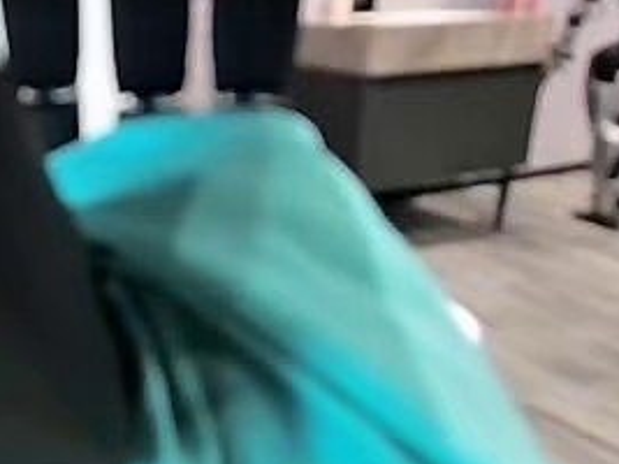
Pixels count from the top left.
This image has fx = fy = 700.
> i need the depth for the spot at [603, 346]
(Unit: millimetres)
1733 millimetres
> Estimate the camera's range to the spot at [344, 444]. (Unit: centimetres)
10.0 centimetres
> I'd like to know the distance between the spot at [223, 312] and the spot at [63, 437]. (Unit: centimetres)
2.8 centimetres
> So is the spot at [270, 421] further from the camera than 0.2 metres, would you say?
No
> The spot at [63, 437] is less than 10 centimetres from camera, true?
Yes
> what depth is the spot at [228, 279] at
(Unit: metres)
0.098 metres
